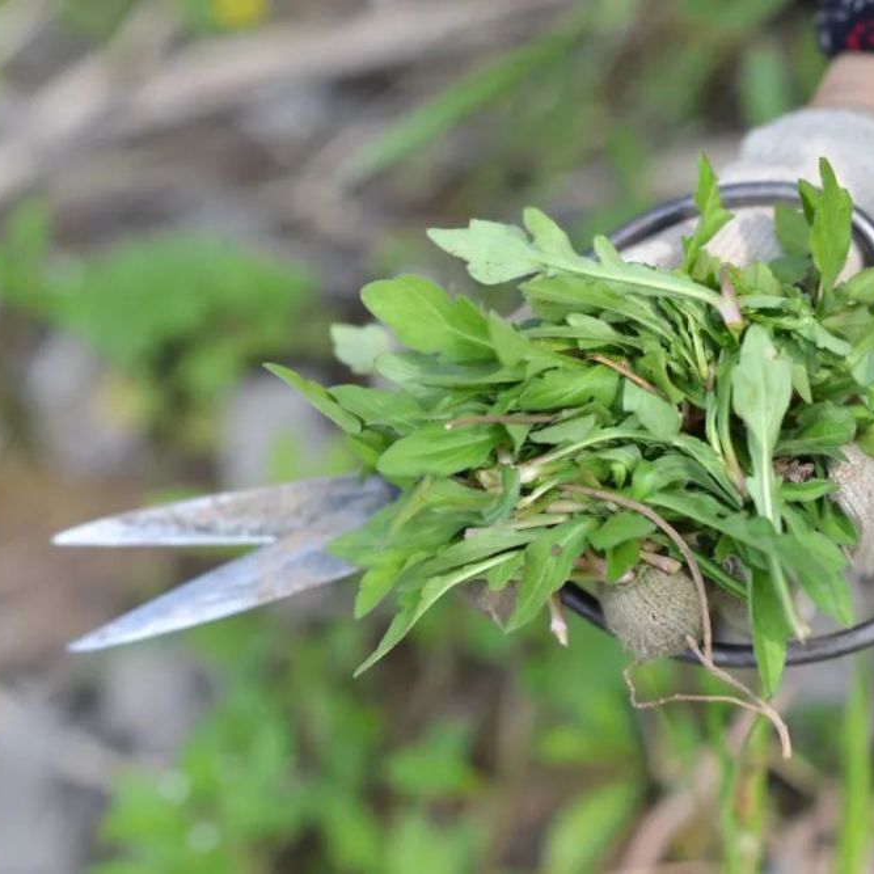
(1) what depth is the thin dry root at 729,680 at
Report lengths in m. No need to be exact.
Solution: 0.37
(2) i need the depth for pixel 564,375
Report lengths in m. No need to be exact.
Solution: 0.38
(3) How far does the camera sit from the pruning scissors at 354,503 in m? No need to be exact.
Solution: 0.44
